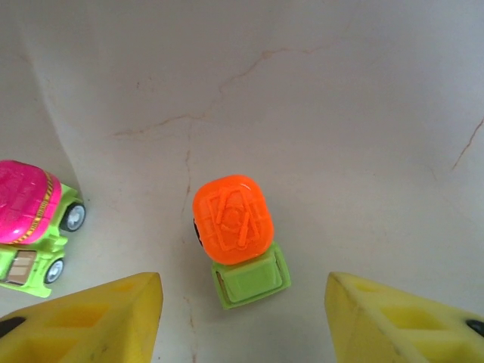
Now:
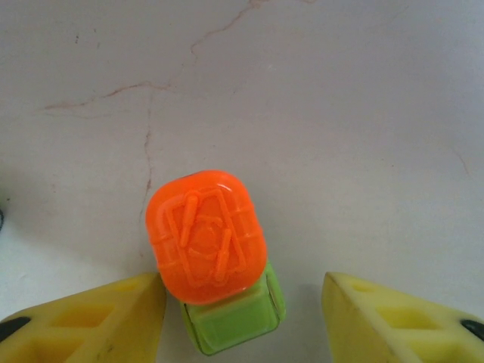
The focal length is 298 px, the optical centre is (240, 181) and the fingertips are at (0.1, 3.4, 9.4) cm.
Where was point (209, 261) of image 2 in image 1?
[235, 233]
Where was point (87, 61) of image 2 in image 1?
[144, 100]
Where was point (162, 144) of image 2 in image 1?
[199, 160]
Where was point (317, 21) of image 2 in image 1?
[314, 67]
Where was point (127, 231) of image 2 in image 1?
[172, 223]
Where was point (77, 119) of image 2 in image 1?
[137, 142]
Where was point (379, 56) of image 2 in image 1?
[363, 91]
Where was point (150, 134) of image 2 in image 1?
[190, 152]
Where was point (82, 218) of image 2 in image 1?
[140, 214]
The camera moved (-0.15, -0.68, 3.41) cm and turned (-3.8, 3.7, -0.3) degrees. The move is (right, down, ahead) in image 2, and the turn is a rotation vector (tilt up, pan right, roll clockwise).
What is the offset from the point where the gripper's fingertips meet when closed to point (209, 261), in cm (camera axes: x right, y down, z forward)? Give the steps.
Match in image 1: (235, 233)
Lens distortion: small
With the camera's turn undone = (235, 233) rotated by (3.8, -3.7, 0.3) degrees = (216, 213)
Parallax in y = 213 - 261 = -48 px
Pixels from centre = 213 - 181 = 32 px
Depth = (focal length * move down - pixels from centre * move ahead) / parallax = (298 * (-0.68) - 32 * 3.41) / (-48) = (-202.64 - 109.12) / (-48) = -311.76 / (-48) = 6.5 cm
Right of the camera = (x - centre x) * depth / focal length = (209 - 240) * 6.5 / 298 = -0.7 cm
Down from the camera = (y - centre y) * depth / focal length = (261 - 181) * 6.5 / 298 = 1.7 cm
Offset = (right, down, depth) - fingertips = (-0.7, 1.7, 6.5) - (0.1, 3.4, 9.4) = (-0.8, -1.7, -2.9) cm
Would the fingertips close on that exact spot? no
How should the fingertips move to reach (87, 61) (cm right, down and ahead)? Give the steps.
Match in image 1: (144, 100)
Lens distortion: small
With the camera's turn undone = (144, 100) rotated by (3.8, -3.7, 0.3) degrees = (120, 76)
Parallax in x = 120 - 87 = 33 px
Pixels from centre = 120 - 240 = -120 px
Depth = (focal length * move right - pixels from centre * move ahead) / parallax = (298 * (-0.15) - (-120) * 3.41) / 33 = (-44.7 - (-409.2)) / 33 = 364.5 / 33 = 11.0 cm
Right of the camera = (x - centre x) * depth / focal length = (87 - 240) * 11.0 / 298 = -5.6 cm
Down from the camera = (y - centre y) * depth / focal length = (61 - 181) * 11.0 / 298 = -4.4 cm
Offset = (right, down, depth) - fingertips = (-5.6, -4.4, 11.0) - (0.1, 3.4, 9.4) = (-5.7, -7.8, 1.6) cm
Would the fingertips close on that exact spot? no
